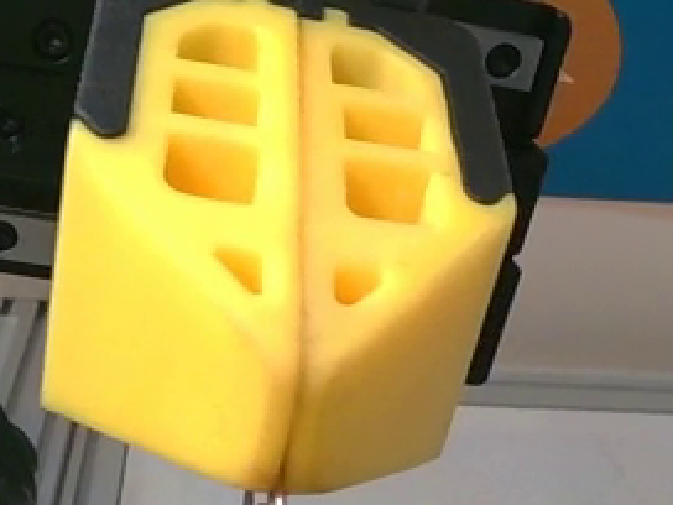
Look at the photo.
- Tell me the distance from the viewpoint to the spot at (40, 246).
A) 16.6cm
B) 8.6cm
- A
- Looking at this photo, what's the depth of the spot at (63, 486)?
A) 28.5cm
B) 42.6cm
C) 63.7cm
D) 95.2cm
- C
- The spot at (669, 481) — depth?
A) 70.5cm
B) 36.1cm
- A
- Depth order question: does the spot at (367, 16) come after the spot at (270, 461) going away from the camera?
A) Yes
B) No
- A
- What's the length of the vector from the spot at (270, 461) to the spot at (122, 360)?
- 2.0cm
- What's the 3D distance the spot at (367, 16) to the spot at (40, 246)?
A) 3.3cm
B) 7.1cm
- B
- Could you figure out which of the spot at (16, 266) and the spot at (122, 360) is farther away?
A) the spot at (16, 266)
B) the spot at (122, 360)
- A
